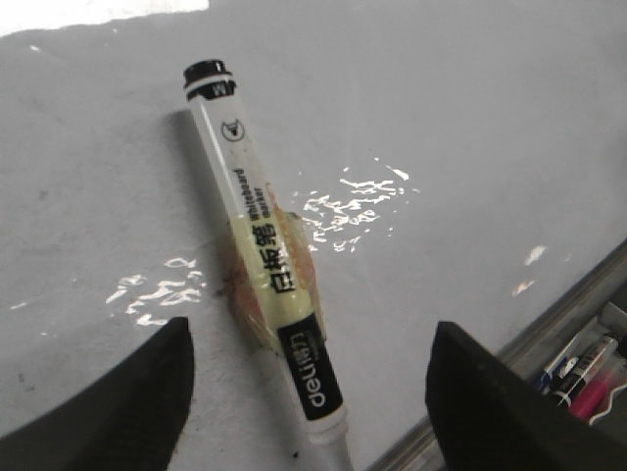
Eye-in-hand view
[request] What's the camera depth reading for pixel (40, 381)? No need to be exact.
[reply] approx. 5 inches
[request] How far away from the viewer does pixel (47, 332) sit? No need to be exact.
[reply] approx. 5 inches
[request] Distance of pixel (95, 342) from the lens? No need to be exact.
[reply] approx. 5 inches
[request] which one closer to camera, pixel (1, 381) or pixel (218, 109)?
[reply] pixel (1, 381)
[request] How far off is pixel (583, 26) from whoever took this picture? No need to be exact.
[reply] approx. 13 inches
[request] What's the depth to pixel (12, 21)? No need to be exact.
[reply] approx. 5 inches
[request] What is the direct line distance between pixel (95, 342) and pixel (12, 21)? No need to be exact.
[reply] approx. 3 inches
